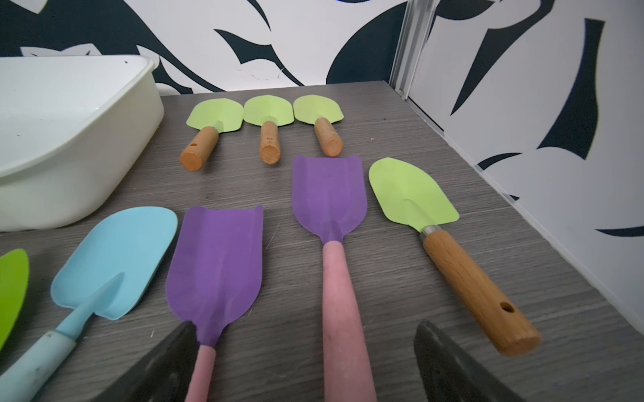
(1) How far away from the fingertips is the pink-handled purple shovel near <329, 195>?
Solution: 139 mm
